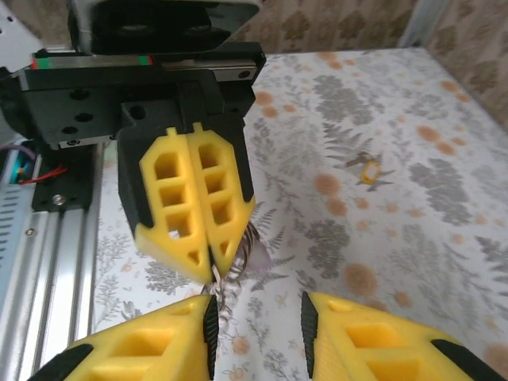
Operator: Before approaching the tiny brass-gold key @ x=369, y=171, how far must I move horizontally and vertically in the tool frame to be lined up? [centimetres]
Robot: right: 17.9; down: 10.6
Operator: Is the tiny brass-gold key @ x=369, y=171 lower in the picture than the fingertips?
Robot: no
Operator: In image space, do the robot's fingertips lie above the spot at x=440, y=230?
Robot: no
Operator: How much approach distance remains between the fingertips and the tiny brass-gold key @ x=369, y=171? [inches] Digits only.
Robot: 15.0
